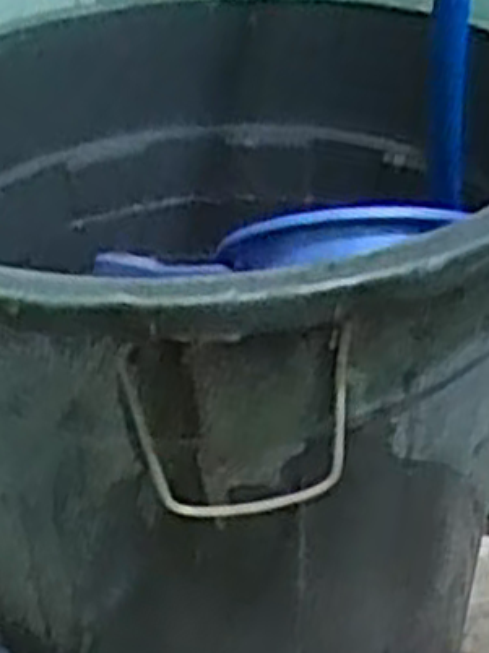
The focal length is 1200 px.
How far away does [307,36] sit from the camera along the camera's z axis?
807 millimetres

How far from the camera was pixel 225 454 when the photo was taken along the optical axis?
50.9cm

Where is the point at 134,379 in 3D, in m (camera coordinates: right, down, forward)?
(-0.045, 0.021, 0.483)

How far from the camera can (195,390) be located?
19.10 inches

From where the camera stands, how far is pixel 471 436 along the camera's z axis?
584 millimetres

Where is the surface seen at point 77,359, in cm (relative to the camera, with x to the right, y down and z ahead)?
(-6.8, 1.4, 48.8)

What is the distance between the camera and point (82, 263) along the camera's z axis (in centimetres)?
81.0

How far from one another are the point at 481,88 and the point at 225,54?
16.5 centimetres

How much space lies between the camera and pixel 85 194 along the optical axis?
812mm

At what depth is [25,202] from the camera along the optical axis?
0.79 m

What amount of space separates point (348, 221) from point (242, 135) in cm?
22.6

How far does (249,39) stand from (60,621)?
396 millimetres

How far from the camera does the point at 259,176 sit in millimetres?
810

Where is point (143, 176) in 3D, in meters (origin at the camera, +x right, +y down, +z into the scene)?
(-0.066, -0.097, 0.803)

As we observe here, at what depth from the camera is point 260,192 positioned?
82.3cm
